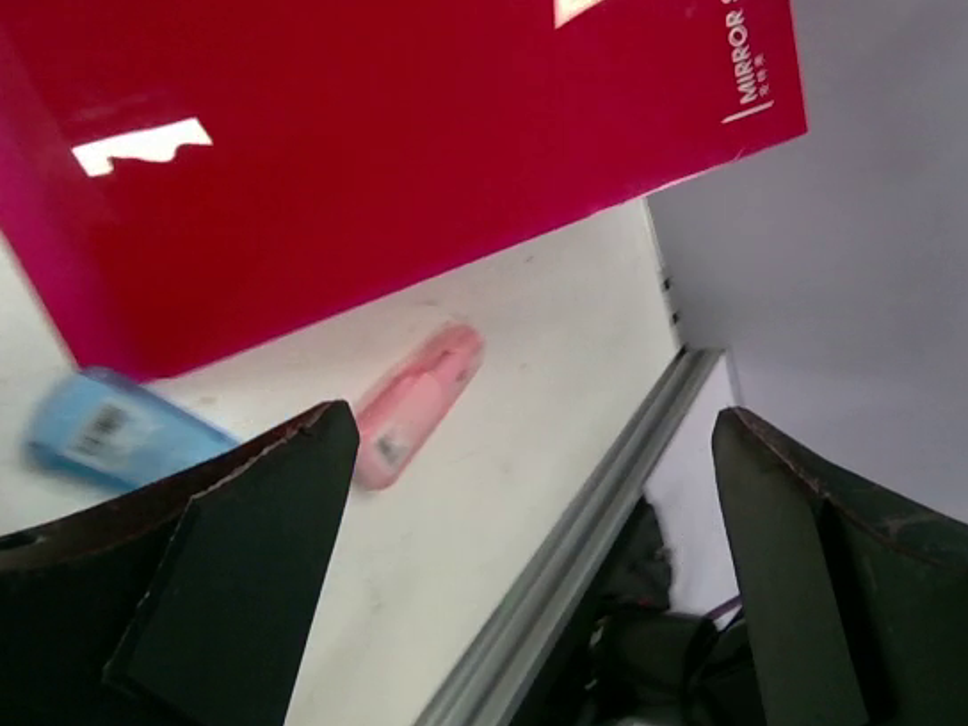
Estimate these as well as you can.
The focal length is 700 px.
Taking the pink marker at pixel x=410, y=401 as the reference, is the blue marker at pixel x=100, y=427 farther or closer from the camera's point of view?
Closer.
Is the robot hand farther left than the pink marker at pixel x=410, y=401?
No.
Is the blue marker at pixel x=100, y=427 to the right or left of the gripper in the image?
Left.
